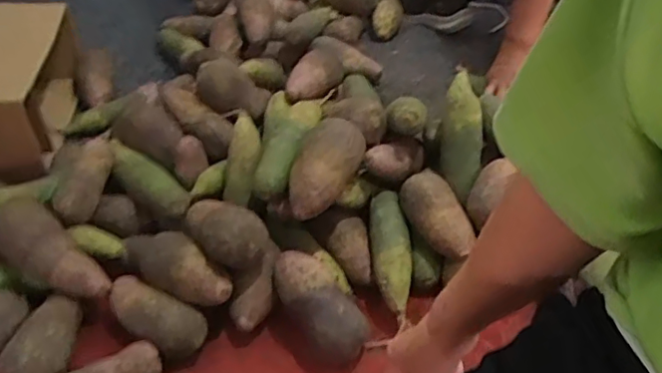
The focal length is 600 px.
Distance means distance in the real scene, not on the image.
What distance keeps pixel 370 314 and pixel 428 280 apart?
3.58 inches

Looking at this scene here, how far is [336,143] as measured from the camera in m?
0.782

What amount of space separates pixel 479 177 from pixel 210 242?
1.229 ft

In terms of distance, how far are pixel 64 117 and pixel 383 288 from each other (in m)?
0.854

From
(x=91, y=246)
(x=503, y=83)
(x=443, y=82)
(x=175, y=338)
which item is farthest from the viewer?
(x=443, y=82)

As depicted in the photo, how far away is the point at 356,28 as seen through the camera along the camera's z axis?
1345 mm

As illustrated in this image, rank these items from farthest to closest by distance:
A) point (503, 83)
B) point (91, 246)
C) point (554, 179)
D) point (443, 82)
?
point (443, 82) > point (503, 83) > point (91, 246) > point (554, 179)

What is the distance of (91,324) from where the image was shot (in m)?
0.775

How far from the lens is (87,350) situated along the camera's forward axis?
0.769 m

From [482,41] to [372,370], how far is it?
89.3 centimetres

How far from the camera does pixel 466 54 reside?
134.2cm

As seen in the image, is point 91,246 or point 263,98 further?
point 263,98

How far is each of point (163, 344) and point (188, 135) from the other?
13.35 inches

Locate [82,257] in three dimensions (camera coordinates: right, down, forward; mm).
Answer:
(-326, 93, 783)

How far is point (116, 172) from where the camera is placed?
897mm

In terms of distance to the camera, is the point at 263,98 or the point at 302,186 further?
the point at 263,98

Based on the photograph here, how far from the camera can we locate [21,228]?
772mm

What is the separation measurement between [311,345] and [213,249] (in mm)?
178

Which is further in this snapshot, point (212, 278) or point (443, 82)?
point (443, 82)

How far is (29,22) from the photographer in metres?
1.107

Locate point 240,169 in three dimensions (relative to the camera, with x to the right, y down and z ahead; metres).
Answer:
(-0.129, -0.025, 0.853)

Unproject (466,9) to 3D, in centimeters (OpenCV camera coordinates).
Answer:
(31.7, -41.5, 140.1)

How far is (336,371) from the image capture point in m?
0.764
